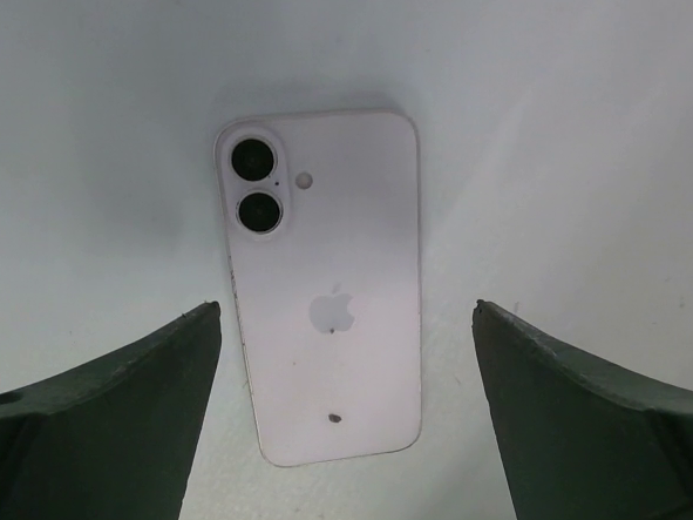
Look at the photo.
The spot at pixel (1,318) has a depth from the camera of 0.167 metres.
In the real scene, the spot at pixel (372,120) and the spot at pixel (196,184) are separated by 0.065 metres, point to point.
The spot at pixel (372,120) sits 0.155 metres from the camera.
